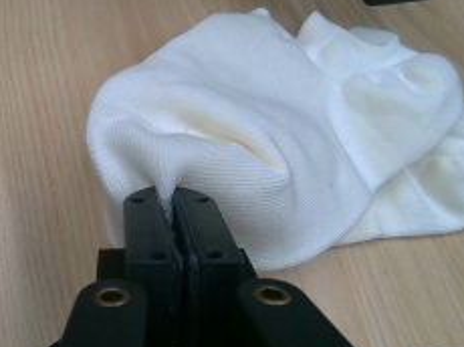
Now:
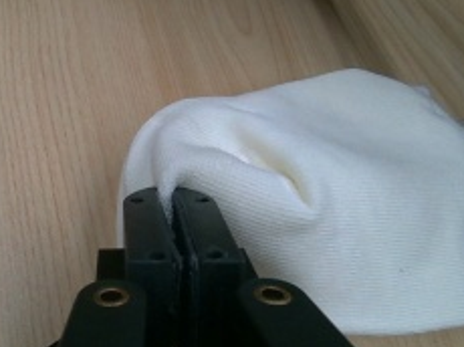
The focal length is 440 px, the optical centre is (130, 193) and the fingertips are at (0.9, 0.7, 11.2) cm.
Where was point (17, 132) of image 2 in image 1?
[12, 101]
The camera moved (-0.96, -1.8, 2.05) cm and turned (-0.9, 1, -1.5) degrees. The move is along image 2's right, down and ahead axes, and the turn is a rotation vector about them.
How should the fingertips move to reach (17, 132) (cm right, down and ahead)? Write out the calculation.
In image 1: (12, 101)
Lens distortion: small
With the camera's turn undone = (12, 101) rotated by (0.9, -1, 1.5) degrees = (6, 90)
Disparity in y = 90 − 132 = -42 px
Pixels from centre = 90 − 193 = -103 px
Depth = (focal length × move down − pixels from centre × move ahead) / disparity = (440 × (-1.8) − (-103) × 2.05) / (-42) = (-792 − (-211.15)) / (-42) = -580.85 / (-42) = 13.8 cm
Right of the camera = (x − centre x) × depth / focal length = (17 − 130) × 13.8 / 440 = -3.5 cm
Down from the camera = (y − centre y) × depth / focal length = (132 − 193) × 13.8 / 440 = -1.9 cm
From the fingertips = (right, down, depth) − fingertips = (-3.5, -1.9, 13.8) − (0.9, 0.7, 11.2) = (-4.4, -2.6, 2.6) cm
Would the fingertips close on that exact spot? no
